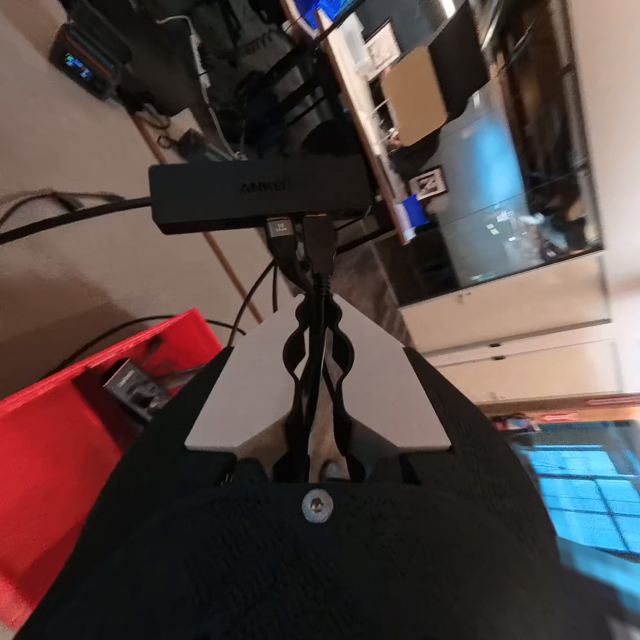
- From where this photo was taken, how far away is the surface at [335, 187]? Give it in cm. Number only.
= 13.6
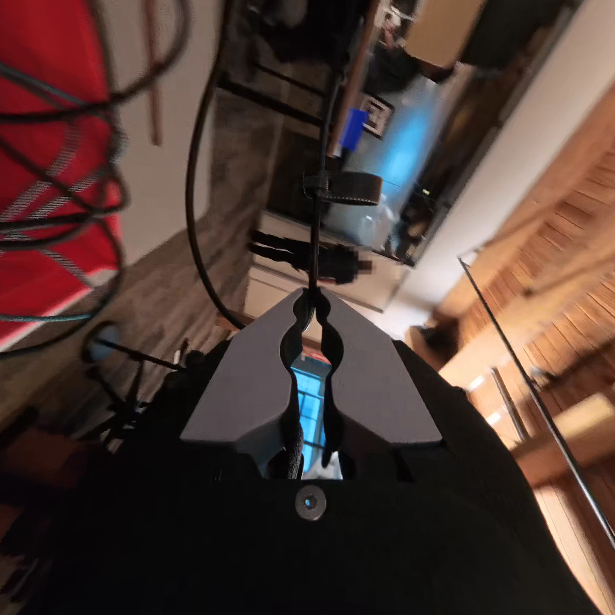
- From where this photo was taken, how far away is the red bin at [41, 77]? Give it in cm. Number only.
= 16.5
